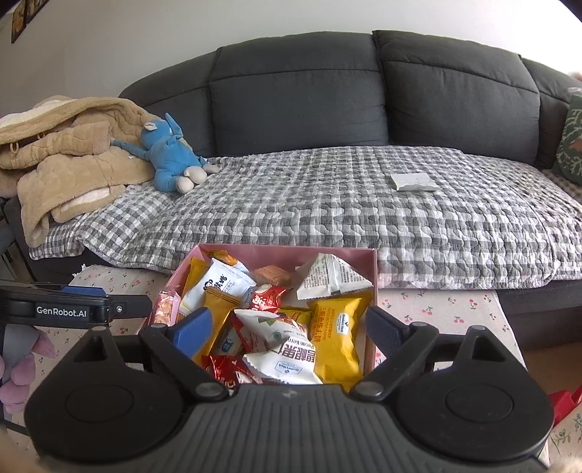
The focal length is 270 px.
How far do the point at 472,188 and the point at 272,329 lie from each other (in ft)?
1.455

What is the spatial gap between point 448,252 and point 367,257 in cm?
11.9

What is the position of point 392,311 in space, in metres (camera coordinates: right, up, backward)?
(0.128, -0.079, -0.310)

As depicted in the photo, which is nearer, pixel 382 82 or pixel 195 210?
pixel 195 210

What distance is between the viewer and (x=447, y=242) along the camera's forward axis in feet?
1.072

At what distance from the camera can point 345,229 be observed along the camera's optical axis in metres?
0.369

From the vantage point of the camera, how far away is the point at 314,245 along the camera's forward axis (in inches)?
14.62

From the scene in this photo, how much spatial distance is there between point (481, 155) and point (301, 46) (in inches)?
26.65

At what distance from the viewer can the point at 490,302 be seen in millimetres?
289

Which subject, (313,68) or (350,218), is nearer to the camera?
(350,218)

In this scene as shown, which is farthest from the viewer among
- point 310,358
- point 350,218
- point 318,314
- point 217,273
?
point 350,218

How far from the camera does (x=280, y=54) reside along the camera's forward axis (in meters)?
0.732

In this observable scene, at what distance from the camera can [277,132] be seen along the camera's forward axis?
77.0cm

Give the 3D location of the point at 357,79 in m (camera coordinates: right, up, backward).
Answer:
(0.213, 0.518, -0.700)

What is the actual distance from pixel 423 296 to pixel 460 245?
90mm

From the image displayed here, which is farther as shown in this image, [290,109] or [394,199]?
[290,109]

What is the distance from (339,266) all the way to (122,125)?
0.989 metres

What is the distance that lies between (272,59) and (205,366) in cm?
89.1

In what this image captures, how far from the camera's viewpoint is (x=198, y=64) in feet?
2.741

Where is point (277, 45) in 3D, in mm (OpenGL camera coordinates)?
(-37, 691, -739)

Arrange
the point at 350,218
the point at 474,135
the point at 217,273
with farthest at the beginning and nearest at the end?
the point at 474,135
the point at 350,218
the point at 217,273

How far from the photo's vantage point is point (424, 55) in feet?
1.989

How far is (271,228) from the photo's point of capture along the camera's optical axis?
0.406 m
